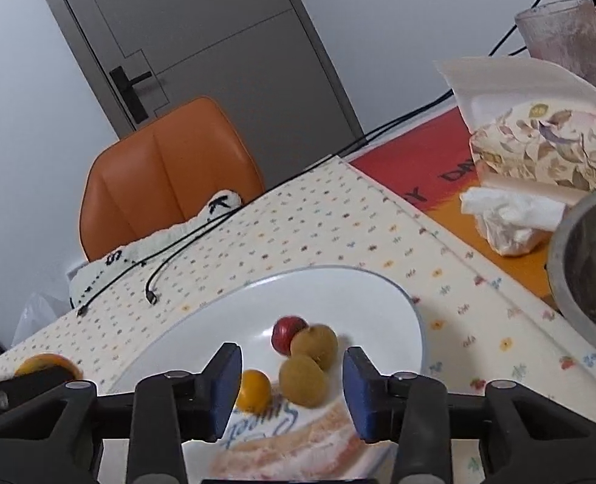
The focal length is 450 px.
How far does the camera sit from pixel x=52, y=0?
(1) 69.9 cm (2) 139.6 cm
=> 2
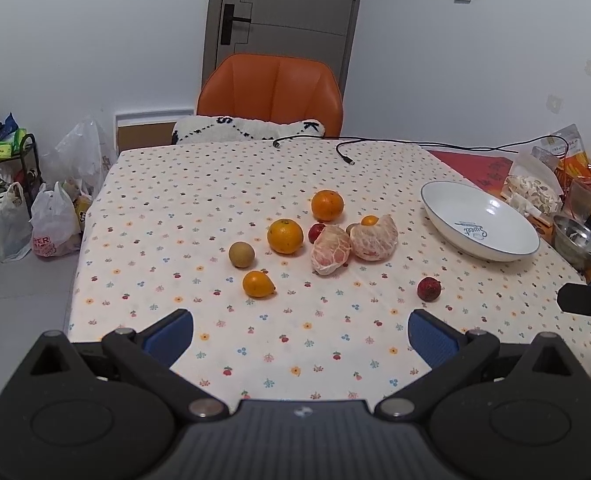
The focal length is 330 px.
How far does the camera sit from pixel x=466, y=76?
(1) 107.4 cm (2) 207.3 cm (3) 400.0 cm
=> 1
